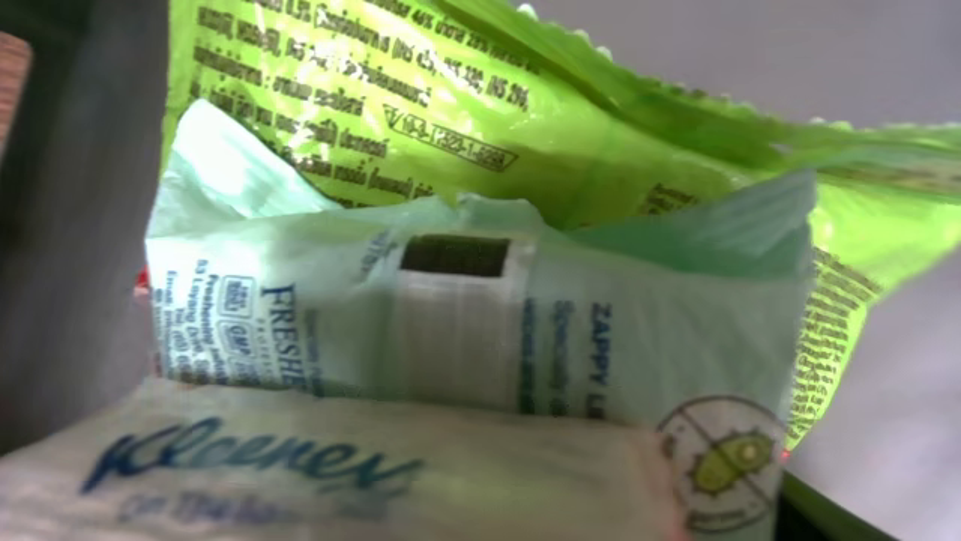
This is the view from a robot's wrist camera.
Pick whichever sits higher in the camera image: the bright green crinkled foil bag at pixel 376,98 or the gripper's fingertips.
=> The bright green crinkled foil bag at pixel 376,98 is higher in the camera image.
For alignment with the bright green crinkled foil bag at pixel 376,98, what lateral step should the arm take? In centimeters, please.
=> Something like 1.4 centimeters to the left.
